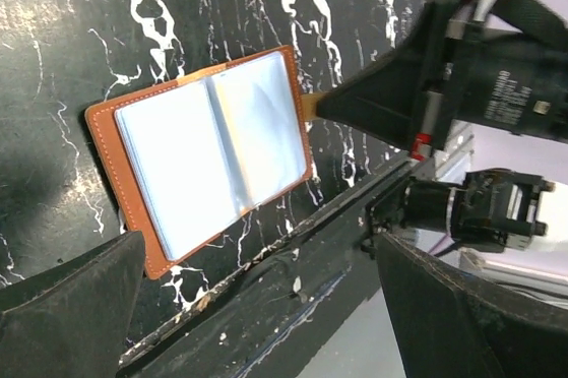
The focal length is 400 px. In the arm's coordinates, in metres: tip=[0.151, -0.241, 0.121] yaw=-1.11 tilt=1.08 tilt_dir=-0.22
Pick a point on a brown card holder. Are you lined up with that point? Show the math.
Brown card holder: at (100, 115)
Spot straight below the gripper: (114, 211)
Offset right in the image ≈ -0.008 m
Offset up in the image ≈ 0.051 m
Image right, in the arm's axes = (cos(yaw), sin(yaw)) = (cos(-1.11), sin(-1.11)) = (0.445, -0.896)
Image up, in the arm's axes = (-sin(yaw), cos(yaw)) = (0.896, 0.445)
Move = offset right × image right + offset up × image up = -0.008 × (0.445, -0.896) + 0.051 × (0.896, 0.445) = (0.042, 0.030) m
Target = tip + move = (0.151, -0.241) + (0.042, 0.030) = (0.193, -0.211) m
Length of the move = √(0.042² + 0.030²) = 0.052 m
Lined up (within 0.02 m)? 0.052 ≥ 0.02, so no
